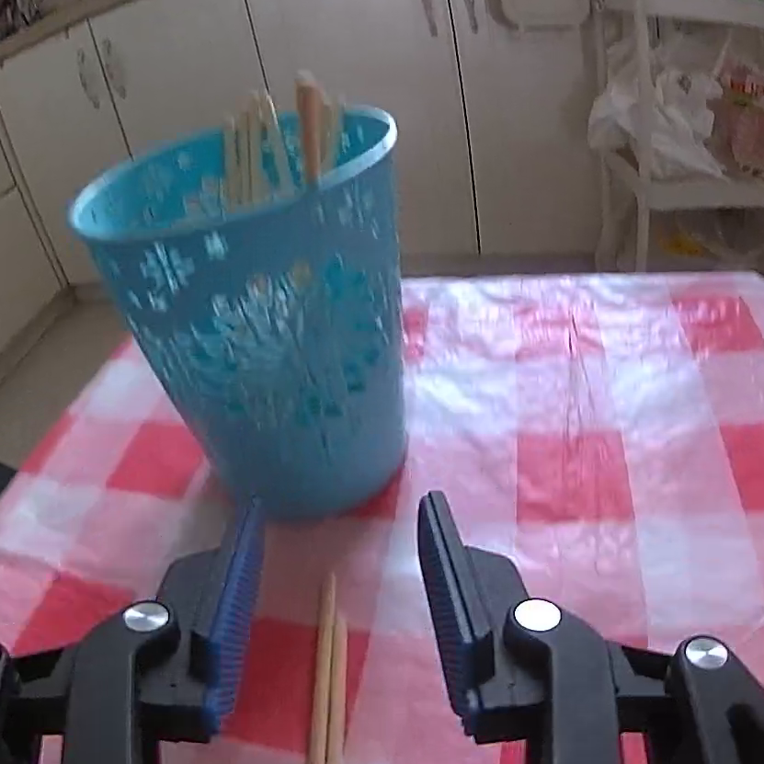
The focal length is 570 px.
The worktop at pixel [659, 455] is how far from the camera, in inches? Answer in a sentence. The worktop at pixel [659, 455] has a depth from the camera of 9.5 in.
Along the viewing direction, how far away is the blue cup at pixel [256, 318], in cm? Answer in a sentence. Along the camera's viewing axis, the blue cup at pixel [256, 318] is 17.8 cm out.
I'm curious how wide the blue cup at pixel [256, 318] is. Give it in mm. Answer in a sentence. A grasp on the blue cup at pixel [256, 318] requires a jaw opening of about 103 mm.
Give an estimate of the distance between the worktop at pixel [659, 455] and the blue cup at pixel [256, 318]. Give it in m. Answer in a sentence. The straight-line distance between the worktop at pixel [659, 455] and the blue cup at pixel [256, 318] is 0.201 m.
